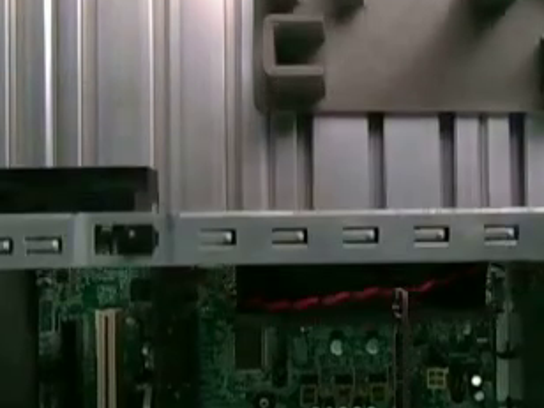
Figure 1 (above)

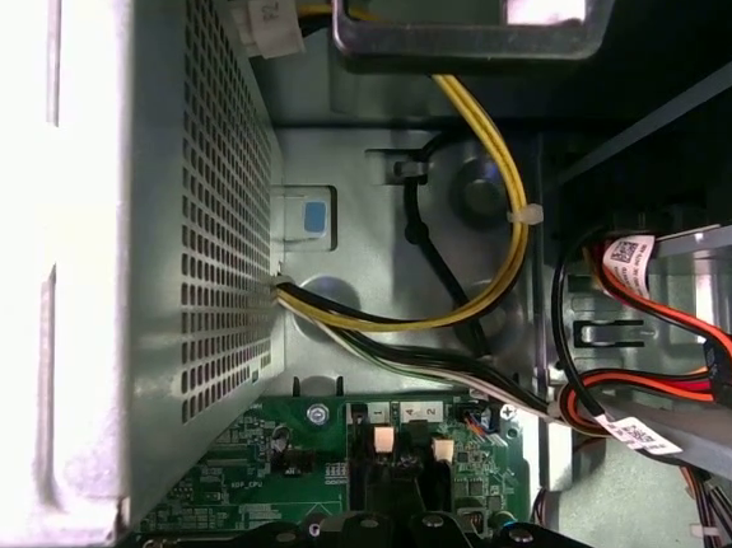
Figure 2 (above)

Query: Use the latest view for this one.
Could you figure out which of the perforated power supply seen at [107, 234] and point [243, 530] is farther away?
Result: point [243, 530]
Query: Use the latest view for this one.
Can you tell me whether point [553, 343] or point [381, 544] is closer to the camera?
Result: point [381, 544]
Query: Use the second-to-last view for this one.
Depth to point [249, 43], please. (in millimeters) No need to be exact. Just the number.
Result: 400
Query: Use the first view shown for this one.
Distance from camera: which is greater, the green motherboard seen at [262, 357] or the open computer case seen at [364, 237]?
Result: green motherboard
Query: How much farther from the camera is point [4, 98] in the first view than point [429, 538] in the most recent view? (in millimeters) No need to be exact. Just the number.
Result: 314
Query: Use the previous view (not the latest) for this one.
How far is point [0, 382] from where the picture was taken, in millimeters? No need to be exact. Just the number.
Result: 344
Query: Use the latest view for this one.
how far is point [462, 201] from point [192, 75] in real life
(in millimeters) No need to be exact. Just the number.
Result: 148
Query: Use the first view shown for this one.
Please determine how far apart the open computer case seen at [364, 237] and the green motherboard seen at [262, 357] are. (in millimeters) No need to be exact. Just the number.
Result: 174
